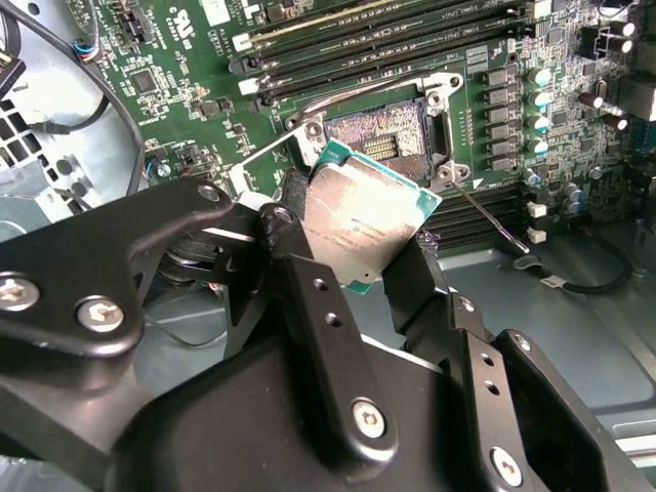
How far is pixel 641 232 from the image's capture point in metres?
0.236

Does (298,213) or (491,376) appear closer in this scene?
(491,376)

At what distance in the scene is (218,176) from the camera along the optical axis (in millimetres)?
258

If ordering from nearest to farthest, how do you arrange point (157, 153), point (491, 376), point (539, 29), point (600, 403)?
point (491, 376) → point (600, 403) → point (539, 29) → point (157, 153)

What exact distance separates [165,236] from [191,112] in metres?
0.172

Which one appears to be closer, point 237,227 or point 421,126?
point 237,227

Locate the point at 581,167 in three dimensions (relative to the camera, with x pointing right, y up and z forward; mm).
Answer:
(160, 48, 252)

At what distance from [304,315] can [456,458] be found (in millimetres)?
38

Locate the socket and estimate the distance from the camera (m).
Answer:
[381,133], 0.240 m

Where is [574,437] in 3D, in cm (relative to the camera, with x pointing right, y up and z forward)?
(5.4, -4.2, 8.8)

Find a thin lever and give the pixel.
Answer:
(492, 215)

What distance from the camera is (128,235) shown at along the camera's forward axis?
0.081m

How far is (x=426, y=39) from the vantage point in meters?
0.212

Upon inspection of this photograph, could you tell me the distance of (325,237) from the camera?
0.484 ft

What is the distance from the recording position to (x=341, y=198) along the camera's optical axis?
140 millimetres

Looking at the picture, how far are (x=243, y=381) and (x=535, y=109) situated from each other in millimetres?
236

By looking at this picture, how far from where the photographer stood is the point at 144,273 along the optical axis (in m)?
0.087

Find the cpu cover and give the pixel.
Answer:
[312, 131]

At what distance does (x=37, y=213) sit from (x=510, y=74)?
0.249 metres

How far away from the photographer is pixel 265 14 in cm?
20.8
